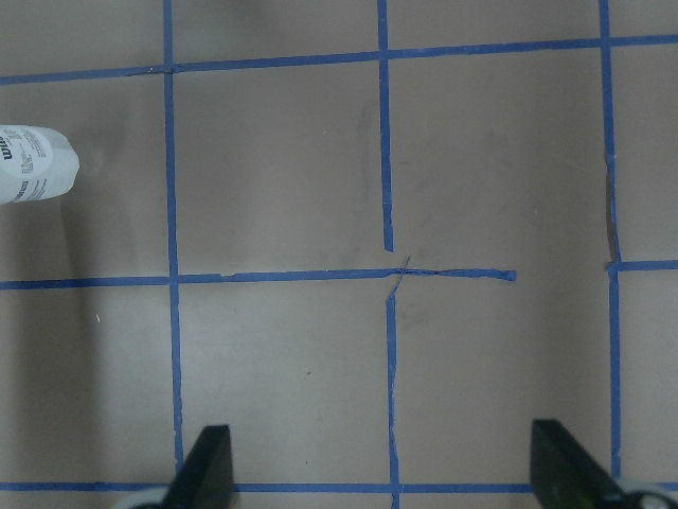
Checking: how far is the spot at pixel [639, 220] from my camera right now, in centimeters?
approximately 52.0 cm

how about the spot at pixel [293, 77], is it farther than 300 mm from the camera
yes

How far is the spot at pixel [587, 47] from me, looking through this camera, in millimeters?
approximately 521 mm

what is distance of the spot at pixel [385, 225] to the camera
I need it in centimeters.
approximately 53.9 cm

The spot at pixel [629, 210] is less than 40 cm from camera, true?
no

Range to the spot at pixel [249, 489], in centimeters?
approximately 55.2 cm

